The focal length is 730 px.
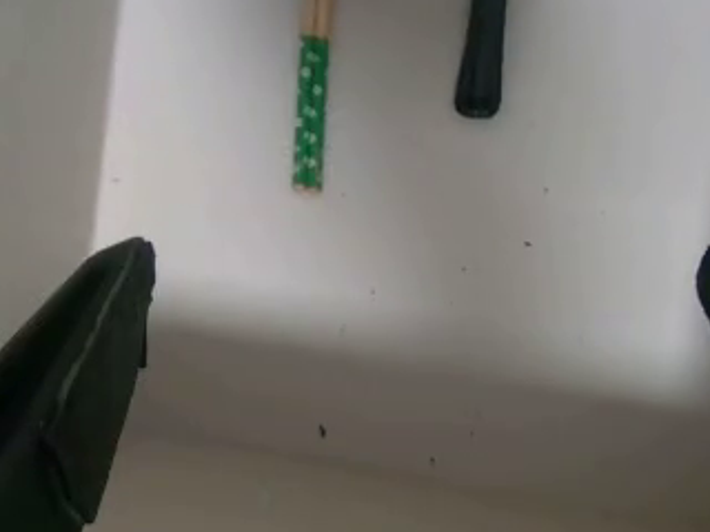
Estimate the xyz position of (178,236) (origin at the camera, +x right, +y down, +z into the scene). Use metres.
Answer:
(-0.081, -0.014, 0.337)

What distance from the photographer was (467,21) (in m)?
0.326

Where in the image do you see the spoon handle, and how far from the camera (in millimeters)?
(484, 18), 317 millimeters

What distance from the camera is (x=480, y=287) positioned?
13.12 inches

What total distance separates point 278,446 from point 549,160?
18.8 centimetres

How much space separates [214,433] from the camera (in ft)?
1.160

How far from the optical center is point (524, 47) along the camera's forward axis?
12.62 inches

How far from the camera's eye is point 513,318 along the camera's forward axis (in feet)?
1.086

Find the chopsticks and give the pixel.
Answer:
(316,63)

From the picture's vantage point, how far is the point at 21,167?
0.296 m

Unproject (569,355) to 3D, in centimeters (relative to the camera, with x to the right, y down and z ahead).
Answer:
(9.9, 4.1, 32.9)

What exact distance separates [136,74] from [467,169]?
0.159 meters

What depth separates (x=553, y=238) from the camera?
327mm

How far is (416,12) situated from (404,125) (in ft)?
0.164

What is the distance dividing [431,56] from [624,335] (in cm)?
15.3

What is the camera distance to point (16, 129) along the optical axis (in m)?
0.290
